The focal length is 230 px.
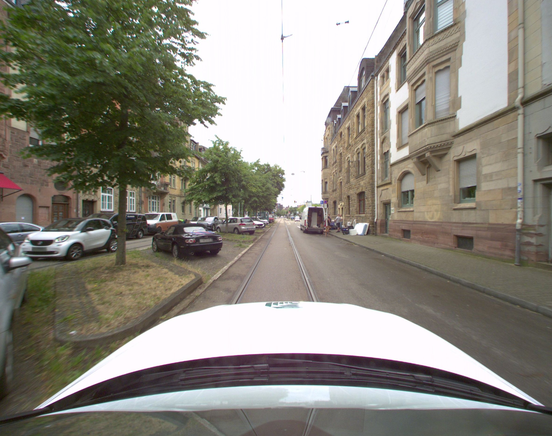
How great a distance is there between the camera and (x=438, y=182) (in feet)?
32.5

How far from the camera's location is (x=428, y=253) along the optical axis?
8.99 meters

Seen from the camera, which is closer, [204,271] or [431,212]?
[204,271]

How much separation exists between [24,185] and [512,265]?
74.9ft

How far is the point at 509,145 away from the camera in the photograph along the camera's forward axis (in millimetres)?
6741

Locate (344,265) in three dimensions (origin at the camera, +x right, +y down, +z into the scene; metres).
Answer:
(2.19, 1.52, 7.23)

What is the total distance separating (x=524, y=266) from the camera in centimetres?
626

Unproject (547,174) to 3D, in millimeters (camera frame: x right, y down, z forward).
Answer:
(7126, -1132, 5772)

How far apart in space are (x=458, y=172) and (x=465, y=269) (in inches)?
180

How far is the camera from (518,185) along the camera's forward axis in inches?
253

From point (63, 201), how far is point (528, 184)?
81.0 ft

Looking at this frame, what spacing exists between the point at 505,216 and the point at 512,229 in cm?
48

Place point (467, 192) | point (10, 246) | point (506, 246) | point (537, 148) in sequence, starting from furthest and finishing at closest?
point (467, 192), point (506, 246), point (537, 148), point (10, 246)

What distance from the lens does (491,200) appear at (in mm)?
7350

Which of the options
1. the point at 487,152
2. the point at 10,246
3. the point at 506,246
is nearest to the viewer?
the point at 10,246

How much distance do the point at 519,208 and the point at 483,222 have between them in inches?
52.9

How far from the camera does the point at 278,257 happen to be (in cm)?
855

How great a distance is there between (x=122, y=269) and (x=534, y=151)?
36.8ft

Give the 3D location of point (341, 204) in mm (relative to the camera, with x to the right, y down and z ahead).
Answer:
(7555, -1540, 25929)

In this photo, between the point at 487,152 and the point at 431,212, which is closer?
the point at 487,152

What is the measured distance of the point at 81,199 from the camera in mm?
17180

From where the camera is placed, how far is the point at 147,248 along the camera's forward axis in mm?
10647
